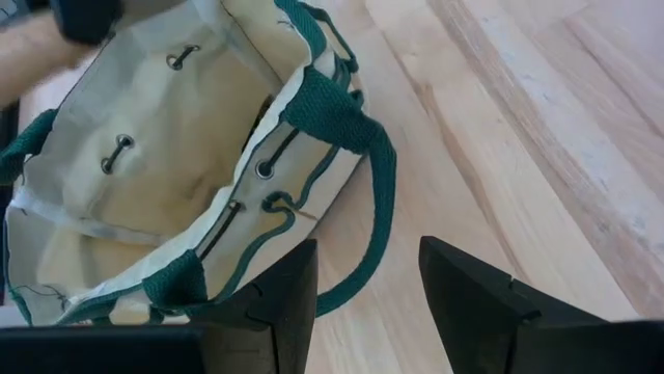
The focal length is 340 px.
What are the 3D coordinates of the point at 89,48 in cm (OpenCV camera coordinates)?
(-9.6, -5.6, 13.0)

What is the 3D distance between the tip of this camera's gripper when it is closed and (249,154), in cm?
6.8

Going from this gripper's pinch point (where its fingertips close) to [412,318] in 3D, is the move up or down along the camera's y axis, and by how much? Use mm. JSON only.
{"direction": "down", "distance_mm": 69}

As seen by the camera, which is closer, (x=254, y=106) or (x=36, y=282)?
(x=36, y=282)

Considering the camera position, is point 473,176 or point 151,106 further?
point 473,176

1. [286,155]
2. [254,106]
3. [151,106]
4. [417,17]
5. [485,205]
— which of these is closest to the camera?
[286,155]

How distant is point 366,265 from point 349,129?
68mm

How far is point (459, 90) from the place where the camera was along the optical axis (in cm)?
26.8

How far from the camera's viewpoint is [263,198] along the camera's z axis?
0.530 feet

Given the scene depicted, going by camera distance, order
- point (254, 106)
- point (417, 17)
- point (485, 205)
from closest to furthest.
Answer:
point (485, 205)
point (254, 106)
point (417, 17)

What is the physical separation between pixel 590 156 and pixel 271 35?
227 mm

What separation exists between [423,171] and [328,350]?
0.15 metres

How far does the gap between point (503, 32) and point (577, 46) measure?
0.175 ft

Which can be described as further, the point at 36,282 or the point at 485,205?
the point at 485,205

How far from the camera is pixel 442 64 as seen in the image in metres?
0.28

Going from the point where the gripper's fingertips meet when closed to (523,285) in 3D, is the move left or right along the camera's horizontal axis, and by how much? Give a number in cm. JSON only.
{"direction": "right", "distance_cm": 3.0}

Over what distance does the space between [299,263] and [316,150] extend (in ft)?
0.29

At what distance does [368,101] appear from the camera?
0.29 m

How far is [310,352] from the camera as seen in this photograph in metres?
0.24

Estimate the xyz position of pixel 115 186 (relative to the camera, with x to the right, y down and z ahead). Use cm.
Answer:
(-13.6, -0.2, 20.7)

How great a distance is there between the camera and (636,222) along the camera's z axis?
20.4 cm

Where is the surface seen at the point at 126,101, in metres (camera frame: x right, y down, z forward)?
(-0.125, -0.053, 0.200)

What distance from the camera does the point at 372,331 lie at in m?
0.23

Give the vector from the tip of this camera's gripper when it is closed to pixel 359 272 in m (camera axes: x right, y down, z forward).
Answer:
(0.002, 0.022, 0.059)

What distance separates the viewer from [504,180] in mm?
237

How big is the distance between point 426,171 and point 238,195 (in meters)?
0.16

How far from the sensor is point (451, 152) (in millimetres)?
255
